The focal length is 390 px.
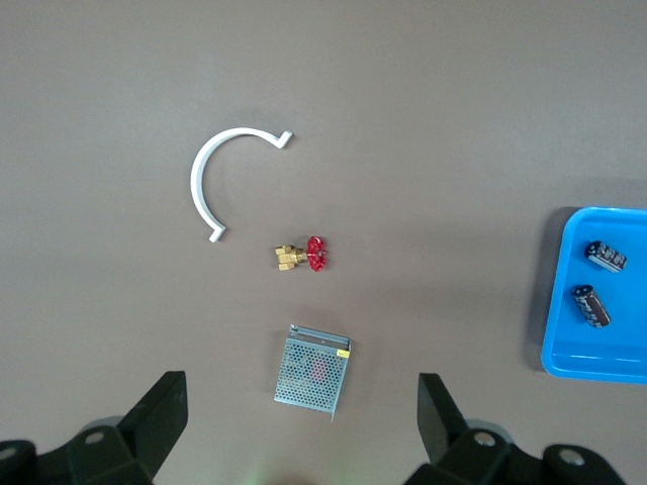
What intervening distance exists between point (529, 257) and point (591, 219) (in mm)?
100

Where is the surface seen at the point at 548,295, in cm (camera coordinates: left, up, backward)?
(-34.4, -7.6, -60.4)

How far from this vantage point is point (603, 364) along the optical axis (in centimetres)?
60.9

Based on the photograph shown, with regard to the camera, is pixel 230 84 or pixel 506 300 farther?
pixel 506 300

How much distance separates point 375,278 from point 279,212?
0.179 meters

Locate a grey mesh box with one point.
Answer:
[314, 373]

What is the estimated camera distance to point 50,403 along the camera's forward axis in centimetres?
67.3

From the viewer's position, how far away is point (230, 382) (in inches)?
25.75

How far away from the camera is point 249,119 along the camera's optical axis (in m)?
0.572

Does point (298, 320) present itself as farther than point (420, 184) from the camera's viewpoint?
Yes

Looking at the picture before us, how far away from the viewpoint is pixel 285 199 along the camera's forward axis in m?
0.593

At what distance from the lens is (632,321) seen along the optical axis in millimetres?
603

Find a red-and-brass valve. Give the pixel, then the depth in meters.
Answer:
[301,256], 0.585 meters

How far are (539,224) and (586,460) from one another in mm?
560

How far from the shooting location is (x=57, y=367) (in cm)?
66.0

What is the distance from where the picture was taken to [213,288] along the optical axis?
2.048 feet

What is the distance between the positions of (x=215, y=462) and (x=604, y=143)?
80.5 centimetres

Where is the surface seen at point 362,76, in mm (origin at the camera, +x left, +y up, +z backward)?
(-51, 243, -555)
